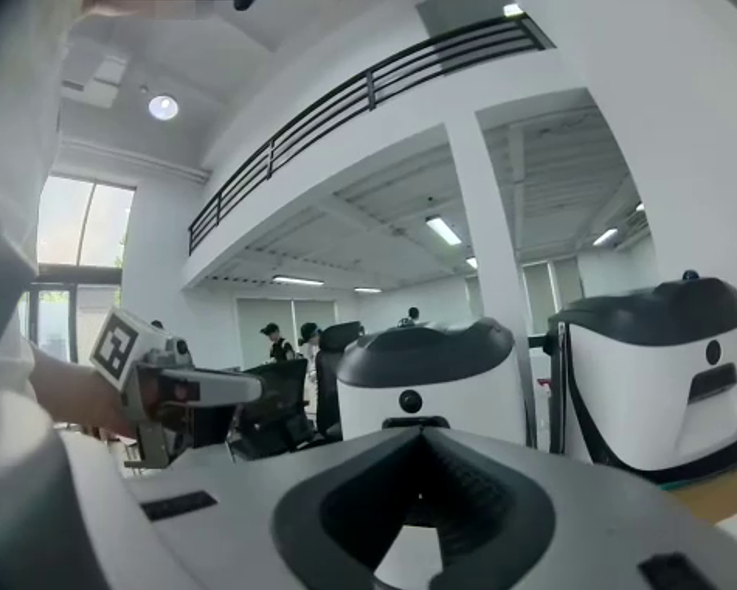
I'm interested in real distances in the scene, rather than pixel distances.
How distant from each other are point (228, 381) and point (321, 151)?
228.8cm

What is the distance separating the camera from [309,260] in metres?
4.53

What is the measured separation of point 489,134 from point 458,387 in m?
2.25

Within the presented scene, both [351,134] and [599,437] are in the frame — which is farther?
[351,134]

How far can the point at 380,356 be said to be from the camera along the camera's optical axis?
55.0cm

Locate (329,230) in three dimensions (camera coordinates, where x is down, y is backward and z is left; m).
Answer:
(-0.952, -3.480, 0.588)

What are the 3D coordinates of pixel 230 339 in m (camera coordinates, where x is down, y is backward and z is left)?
(0.913, -4.873, 3.038)

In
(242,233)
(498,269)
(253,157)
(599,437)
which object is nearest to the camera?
(599,437)

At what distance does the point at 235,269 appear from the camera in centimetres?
445.6

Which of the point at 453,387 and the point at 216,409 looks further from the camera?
the point at 453,387

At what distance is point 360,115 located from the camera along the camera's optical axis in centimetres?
201.2

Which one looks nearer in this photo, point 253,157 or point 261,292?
point 253,157

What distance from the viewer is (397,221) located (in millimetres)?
3323

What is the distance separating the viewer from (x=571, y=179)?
85.44 inches

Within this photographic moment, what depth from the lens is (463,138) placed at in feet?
4.19

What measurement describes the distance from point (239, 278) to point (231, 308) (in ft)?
2.16

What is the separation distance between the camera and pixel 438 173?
2.29 m

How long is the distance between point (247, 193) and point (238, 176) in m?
0.63

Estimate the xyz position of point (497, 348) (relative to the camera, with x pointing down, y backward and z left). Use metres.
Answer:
(0.124, -0.476, -0.295)

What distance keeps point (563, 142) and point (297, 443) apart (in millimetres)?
3457

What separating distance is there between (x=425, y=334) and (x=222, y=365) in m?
5.39

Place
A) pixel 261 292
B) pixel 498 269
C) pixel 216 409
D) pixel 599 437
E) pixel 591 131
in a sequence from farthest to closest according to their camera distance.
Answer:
1. pixel 261 292
2. pixel 591 131
3. pixel 498 269
4. pixel 599 437
5. pixel 216 409

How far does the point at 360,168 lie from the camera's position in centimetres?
183.1
